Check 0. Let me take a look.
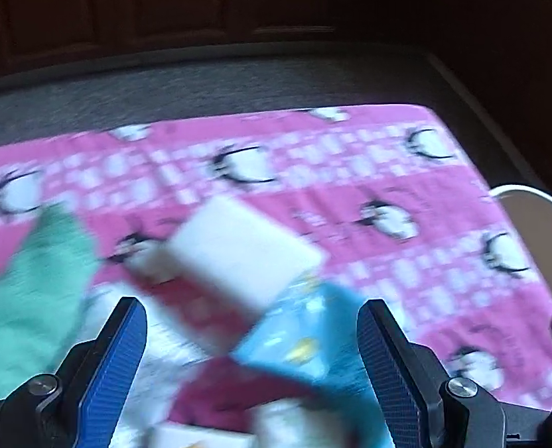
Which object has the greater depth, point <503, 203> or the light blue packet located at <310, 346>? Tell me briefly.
Farther: point <503, 203>
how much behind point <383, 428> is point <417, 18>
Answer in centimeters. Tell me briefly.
About 117.5 cm further away.
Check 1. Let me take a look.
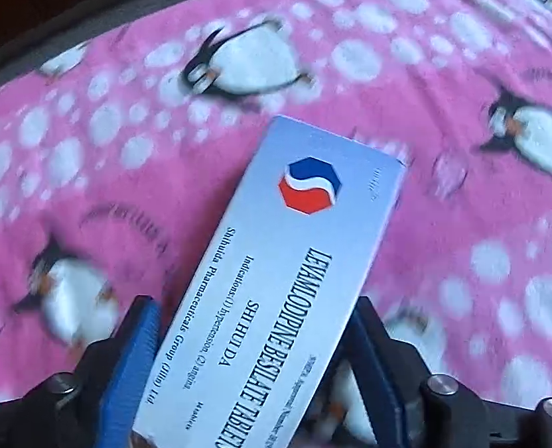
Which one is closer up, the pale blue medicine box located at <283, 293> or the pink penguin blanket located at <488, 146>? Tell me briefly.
The pale blue medicine box is the nearer one.
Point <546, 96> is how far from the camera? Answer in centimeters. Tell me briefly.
Maybe 14.1 cm.
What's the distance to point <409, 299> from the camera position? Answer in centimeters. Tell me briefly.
12.3 cm from the camera.
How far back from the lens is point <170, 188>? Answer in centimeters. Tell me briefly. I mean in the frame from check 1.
I'd say 14.6 cm.
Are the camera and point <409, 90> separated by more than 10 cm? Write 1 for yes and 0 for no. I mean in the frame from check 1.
1
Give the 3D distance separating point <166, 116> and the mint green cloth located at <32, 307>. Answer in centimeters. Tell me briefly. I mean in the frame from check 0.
It's about 101.3 cm.
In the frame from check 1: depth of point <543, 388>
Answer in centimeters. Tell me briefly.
Estimated at 10.6 cm.
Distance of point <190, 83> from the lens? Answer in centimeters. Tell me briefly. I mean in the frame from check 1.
That's 16.2 cm.
